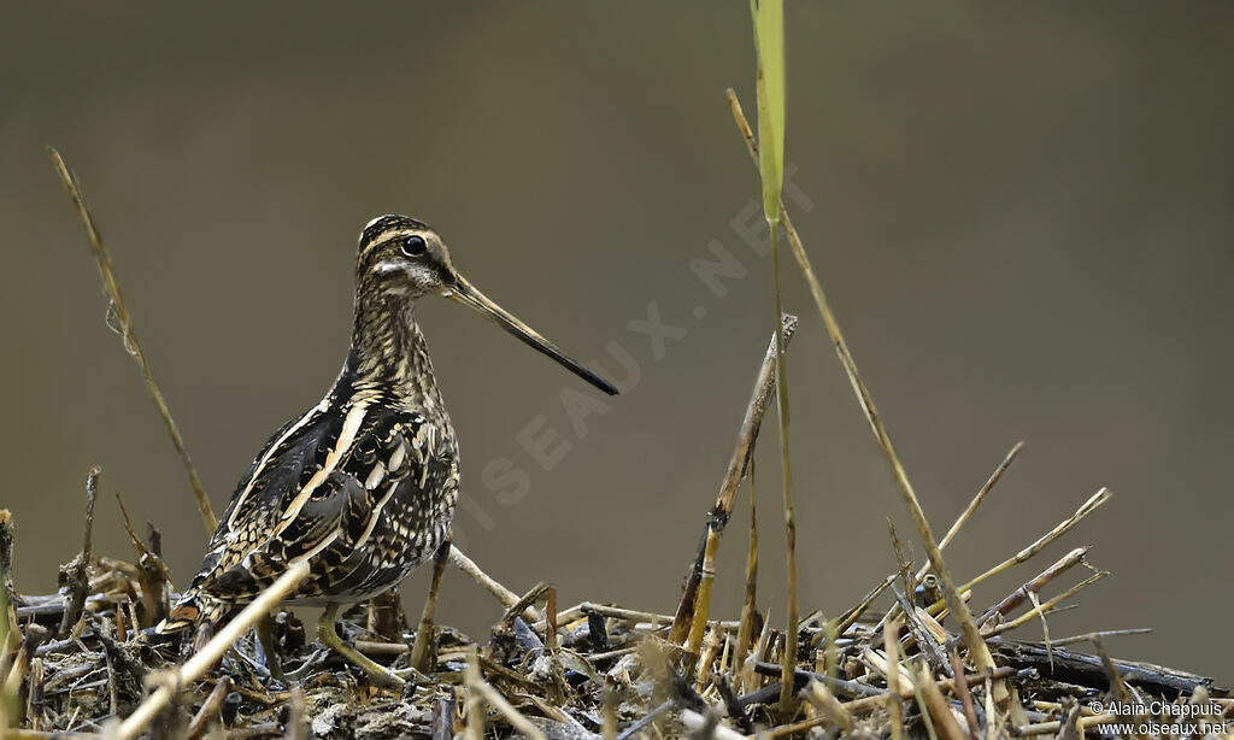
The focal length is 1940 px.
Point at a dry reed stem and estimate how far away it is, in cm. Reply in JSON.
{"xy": [881, 434], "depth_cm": 57.2}
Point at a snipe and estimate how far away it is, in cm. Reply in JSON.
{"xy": [356, 457], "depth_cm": 68.1}
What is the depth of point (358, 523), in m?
0.663
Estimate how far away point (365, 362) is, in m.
0.766
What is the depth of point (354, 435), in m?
0.692
